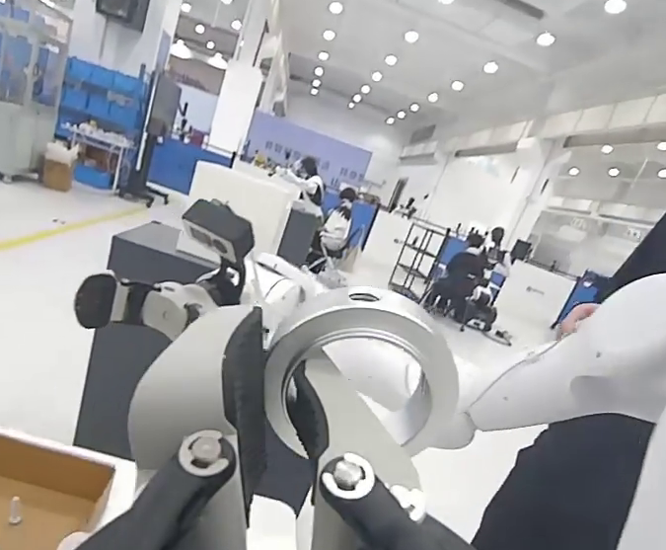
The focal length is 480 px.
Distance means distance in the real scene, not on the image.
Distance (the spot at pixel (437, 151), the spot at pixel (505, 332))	3.69 m
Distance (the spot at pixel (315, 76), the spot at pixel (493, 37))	3.03 m
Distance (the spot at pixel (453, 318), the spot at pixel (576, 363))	5.88 m
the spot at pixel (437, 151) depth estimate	8.57 m
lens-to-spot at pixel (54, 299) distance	2.81 m
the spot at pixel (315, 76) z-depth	8.74 m
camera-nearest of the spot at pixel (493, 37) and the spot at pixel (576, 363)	The spot at pixel (576, 363)
